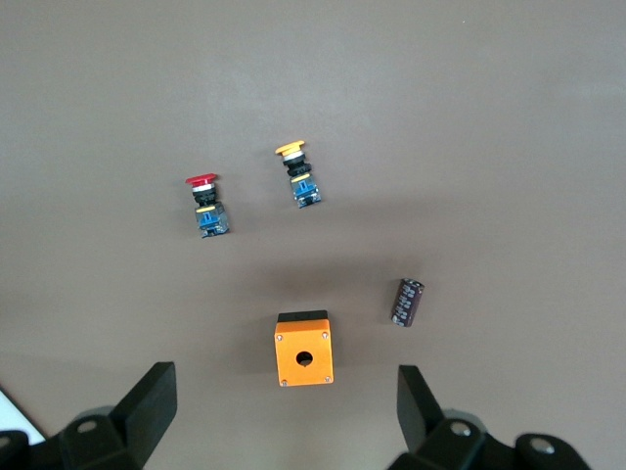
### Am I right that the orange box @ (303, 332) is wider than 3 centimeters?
yes

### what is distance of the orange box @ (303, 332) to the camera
48.8 centimeters

